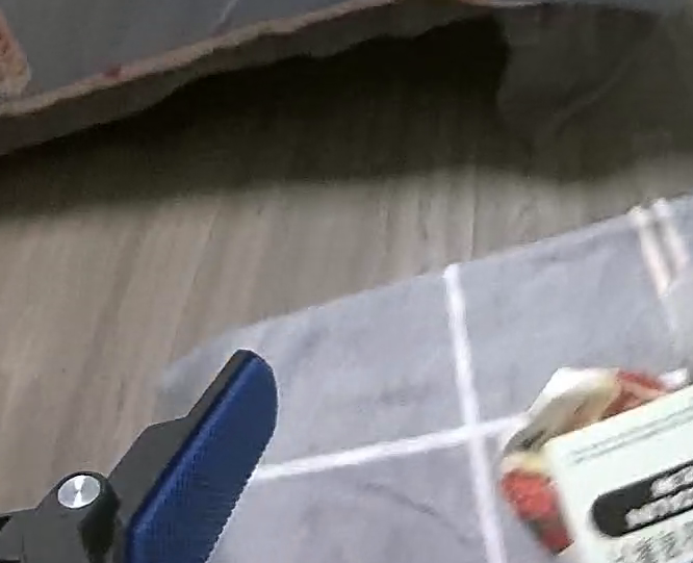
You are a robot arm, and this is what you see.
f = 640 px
The estimated depth of the spot at pixel (673,188) from the camera is 62.2 cm.
Comparing the spot at pixel (633,440) with the spot at pixel (502,332), the object at greater depth is the spot at pixel (502,332).
The distance from the spot at pixel (633,440) to the spot at pixel (385,193) is 57.2 cm.
From the camera's viewpoint, the closer of the spot at pixel (385,193) and the spot at pixel (685,506) is the spot at pixel (685,506).
Going straight from the spot at pixel (130,227) to the spot at pixel (522,270) covers 70.7 cm.
Depth-wise, of the spot at pixel (522,270) and the spot at pixel (130,227), the nearer is the spot at pixel (522,270).
